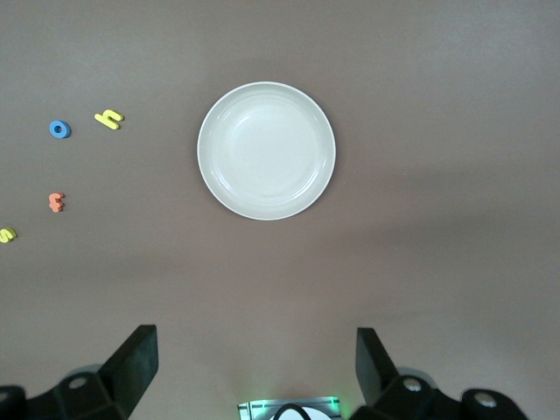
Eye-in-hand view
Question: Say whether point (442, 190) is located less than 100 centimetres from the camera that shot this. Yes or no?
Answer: yes

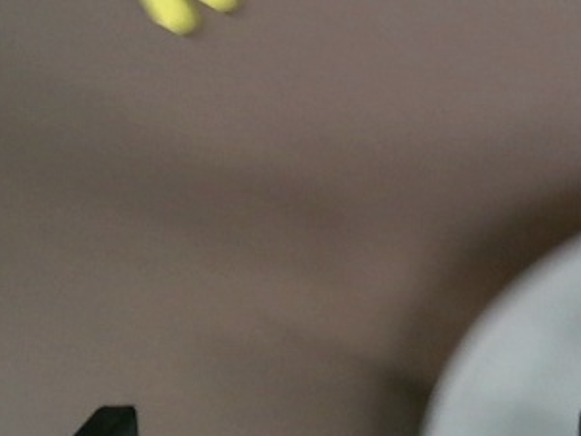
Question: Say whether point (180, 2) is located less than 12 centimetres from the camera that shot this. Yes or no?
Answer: no

